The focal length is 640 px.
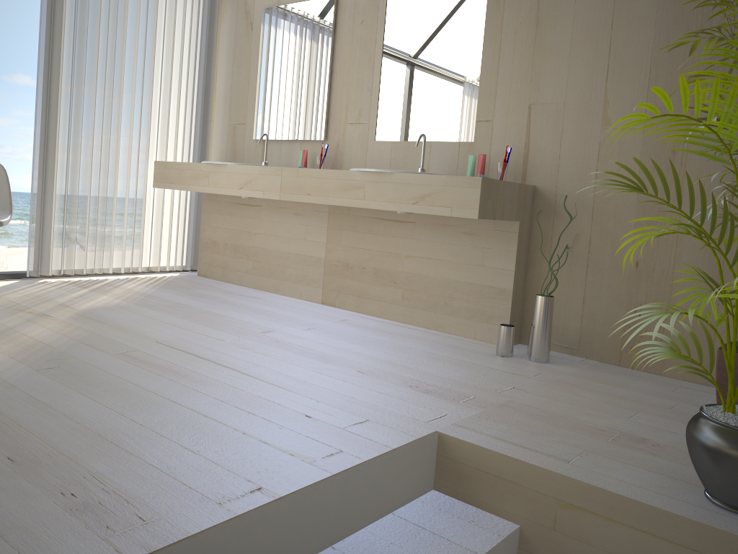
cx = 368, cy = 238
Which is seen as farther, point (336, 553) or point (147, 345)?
point (147, 345)

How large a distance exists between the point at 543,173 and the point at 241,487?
7.16 feet

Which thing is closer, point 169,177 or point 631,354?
point 631,354

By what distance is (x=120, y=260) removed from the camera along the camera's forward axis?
13.5 feet

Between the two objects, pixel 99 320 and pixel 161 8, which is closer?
pixel 99 320

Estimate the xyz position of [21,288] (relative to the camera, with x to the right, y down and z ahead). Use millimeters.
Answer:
(-1888, 272, 3464)

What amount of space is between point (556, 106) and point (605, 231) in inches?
24.9

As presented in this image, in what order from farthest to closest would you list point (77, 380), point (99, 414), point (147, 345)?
1. point (147, 345)
2. point (77, 380)
3. point (99, 414)

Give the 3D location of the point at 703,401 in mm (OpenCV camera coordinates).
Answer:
(1246, 605, 2374)

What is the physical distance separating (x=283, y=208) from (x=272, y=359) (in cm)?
167

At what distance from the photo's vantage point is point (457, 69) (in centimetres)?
336

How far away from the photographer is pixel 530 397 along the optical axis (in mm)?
2232

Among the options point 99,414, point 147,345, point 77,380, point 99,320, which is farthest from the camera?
point 99,320

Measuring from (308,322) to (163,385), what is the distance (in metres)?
1.23

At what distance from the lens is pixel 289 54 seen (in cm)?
411

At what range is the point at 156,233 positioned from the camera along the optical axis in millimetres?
4342

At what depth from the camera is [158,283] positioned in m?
4.03

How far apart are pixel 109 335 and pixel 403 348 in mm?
1233

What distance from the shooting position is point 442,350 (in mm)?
2836

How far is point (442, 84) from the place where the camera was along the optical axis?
134 inches

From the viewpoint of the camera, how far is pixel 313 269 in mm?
3815

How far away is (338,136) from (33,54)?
11.3 meters

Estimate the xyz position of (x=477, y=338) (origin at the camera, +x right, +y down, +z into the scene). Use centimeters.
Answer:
(53, 49, 312)
